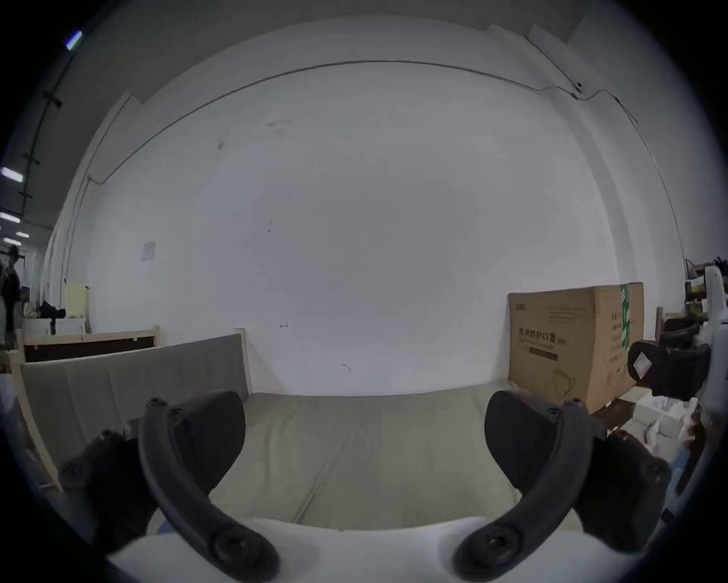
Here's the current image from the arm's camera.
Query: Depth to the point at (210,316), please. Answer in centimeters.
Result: 113.4 centimeters
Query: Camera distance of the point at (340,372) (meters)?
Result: 1.081 meters
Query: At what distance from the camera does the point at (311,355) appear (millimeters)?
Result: 1095 millimeters
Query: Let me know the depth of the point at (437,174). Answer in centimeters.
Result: 111.3 centimeters
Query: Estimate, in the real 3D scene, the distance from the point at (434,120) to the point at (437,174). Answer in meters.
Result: 0.498 meters
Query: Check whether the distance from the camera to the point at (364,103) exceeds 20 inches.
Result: yes
